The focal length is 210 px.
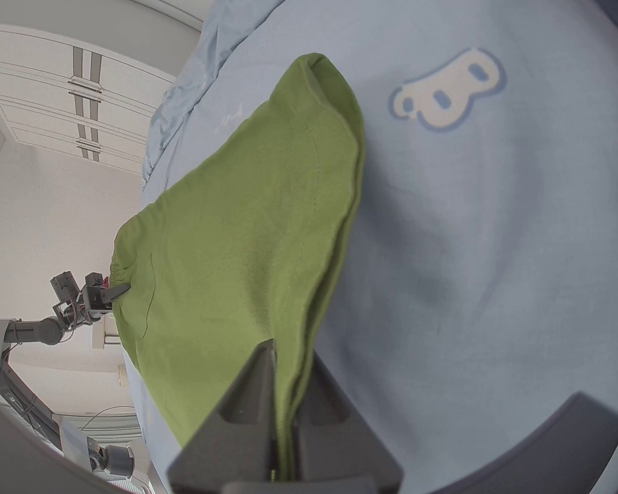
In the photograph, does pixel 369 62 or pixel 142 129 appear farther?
pixel 142 129

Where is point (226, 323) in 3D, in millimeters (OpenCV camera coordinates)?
(-51, 49, 125)

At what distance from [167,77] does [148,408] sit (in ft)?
4.624

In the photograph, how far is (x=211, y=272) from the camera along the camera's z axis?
140 mm

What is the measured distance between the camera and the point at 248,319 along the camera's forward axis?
0.112 meters

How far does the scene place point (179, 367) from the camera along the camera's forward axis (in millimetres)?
150

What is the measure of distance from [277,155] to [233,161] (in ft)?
0.146

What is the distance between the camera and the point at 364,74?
0.101 metres

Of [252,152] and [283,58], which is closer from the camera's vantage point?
[252,152]

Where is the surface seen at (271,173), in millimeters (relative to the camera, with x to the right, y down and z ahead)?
(-20, -40, 111)

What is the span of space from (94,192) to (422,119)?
9.898 feet

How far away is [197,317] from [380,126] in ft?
0.563

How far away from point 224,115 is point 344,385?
12.12 inches

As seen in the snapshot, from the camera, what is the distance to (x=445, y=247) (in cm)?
7.1

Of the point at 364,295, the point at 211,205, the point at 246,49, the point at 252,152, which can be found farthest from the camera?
the point at 246,49

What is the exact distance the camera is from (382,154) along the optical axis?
9.1 centimetres

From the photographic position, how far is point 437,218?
74mm

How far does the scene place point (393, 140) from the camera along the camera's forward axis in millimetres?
88

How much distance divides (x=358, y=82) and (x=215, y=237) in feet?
0.447

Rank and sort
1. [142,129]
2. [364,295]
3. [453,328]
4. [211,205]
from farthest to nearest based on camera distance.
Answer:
[142,129]
[211,205]
[364,295]
[453,328]

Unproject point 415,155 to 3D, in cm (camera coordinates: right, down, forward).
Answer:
(4.5, -3.7, 8.1)

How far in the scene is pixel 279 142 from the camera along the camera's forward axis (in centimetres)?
10.5

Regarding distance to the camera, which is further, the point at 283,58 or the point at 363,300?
the point at 283,58
